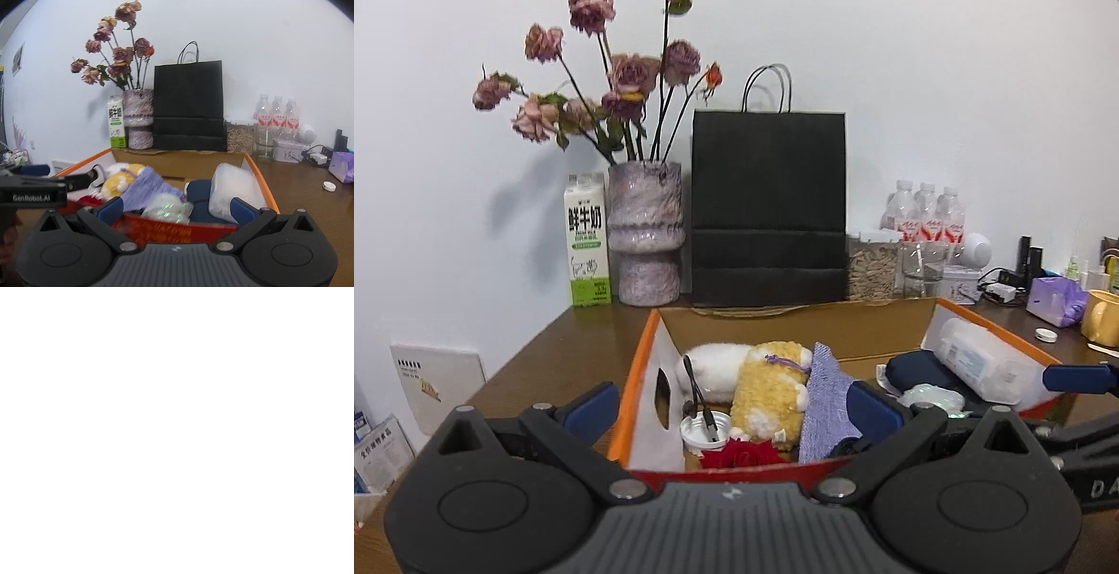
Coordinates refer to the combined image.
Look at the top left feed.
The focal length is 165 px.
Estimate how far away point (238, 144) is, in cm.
53.2
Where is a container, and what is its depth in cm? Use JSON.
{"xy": [228, 190], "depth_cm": 19.5}
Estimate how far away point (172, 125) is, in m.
0.572
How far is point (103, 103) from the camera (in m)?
0.752
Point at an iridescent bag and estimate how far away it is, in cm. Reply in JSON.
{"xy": [166, 206], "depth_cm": 19.1}
